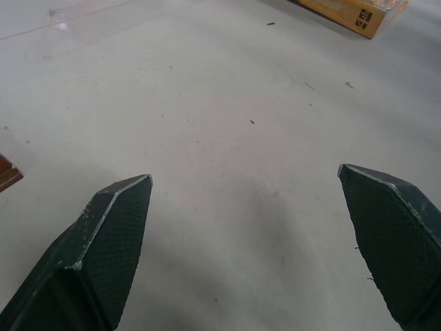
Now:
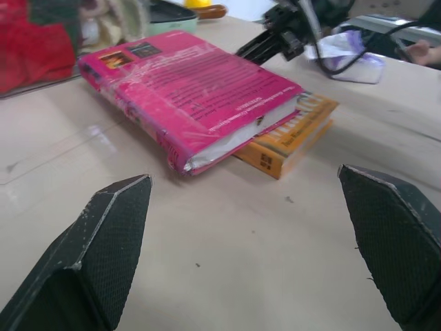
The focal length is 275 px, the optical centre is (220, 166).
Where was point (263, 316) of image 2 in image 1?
[317, 173]
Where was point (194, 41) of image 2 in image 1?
out of view
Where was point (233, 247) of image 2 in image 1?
[286, 114]
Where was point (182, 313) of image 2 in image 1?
[234, 157]
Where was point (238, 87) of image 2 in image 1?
out of view
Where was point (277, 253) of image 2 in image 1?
[332, 126]
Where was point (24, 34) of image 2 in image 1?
out of view
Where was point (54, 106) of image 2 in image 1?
out of view
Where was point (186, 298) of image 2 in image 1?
[238, 147]
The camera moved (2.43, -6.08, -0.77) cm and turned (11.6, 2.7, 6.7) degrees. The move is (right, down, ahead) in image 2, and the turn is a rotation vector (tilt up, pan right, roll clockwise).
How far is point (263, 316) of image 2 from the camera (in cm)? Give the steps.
Same point in image 1: (317, 173)
Lens distortion: small
Without the rotation = (317, 173) rotated by (-11.6, -2.7, -6.7) degrees = (308, 218)
Disparity in y = 218 - 316 = -98 px
Pixels from centre = 218 - 166 = 52 px
Depth = (focal length × move down - pixels from centre × move ahead) / disparity = (275 × (-6.08) - 52 × (-0.77)) / (-98) = (-1672 - (-40.04)) / (-98) = -1631.96 / (-98) = 16.7 cm
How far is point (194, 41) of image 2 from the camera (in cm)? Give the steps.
Same point in image 1: out of view, so can't triangulate
Estimated depth ≈ 38.7 cm
